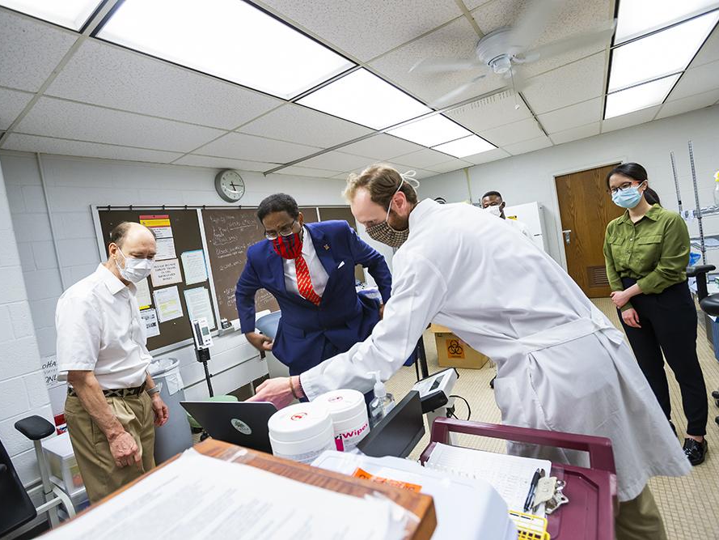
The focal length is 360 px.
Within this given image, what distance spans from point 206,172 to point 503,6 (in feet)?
9.58

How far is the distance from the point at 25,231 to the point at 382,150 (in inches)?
126

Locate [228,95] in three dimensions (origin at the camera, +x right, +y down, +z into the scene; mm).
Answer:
(-794, -1049, 2168)

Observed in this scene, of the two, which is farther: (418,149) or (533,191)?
(533,191)

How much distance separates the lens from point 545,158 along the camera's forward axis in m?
5.77

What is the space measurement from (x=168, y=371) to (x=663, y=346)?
3.05m

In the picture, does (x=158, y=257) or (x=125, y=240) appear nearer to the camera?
(x=125, y=240)

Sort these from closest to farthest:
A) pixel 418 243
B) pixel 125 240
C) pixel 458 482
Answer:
pixel 458 482 → pixel 418 243 → pixel 125 240

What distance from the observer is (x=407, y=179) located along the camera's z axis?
1.32 metres

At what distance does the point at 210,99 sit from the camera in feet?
7.15

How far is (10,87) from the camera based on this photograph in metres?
1.68

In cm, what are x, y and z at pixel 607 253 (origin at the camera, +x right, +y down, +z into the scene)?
(152, -10, 228)

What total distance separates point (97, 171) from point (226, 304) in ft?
5.17

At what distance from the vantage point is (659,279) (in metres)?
1.90

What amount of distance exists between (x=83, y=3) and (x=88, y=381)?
1472 millimetres

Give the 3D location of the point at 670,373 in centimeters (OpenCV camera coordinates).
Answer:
(247, 82, 297)

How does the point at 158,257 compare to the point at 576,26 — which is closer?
the point at 576,26

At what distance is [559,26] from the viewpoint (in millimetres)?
2108

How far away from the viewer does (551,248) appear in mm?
5932

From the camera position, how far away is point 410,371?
13.4ft

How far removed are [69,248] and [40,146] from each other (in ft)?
2.32

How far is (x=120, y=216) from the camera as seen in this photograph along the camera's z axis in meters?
2.91

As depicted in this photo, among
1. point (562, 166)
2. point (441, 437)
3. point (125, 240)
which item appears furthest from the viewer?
point (562, 166)
